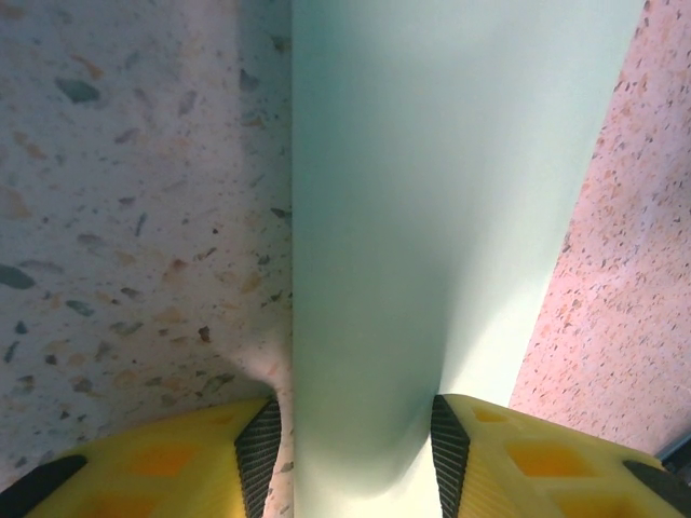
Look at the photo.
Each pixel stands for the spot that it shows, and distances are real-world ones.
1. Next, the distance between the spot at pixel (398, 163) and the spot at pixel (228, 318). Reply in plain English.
They're about 4.2 cm apart.
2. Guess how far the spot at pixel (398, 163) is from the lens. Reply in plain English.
Approximately 7.5 cm.
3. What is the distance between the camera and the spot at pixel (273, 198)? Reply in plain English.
That's 7.0 cm.
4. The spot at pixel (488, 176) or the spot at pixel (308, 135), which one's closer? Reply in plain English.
Pretty sure it's the spot at pixel (308, 135).
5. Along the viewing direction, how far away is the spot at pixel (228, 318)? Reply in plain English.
7.6 cm or so.
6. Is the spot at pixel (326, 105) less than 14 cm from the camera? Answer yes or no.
Yes
